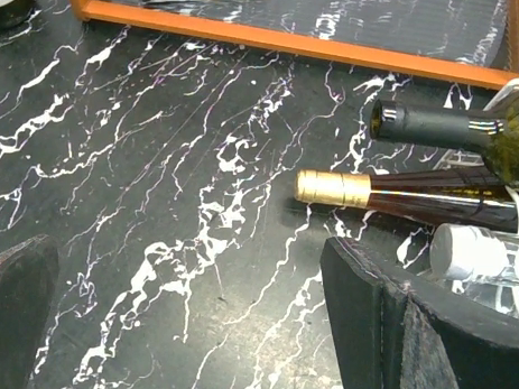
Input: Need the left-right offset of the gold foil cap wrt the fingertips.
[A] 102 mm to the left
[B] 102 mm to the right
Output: [B]
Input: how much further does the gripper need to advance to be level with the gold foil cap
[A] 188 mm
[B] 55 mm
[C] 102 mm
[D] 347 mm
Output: [A]
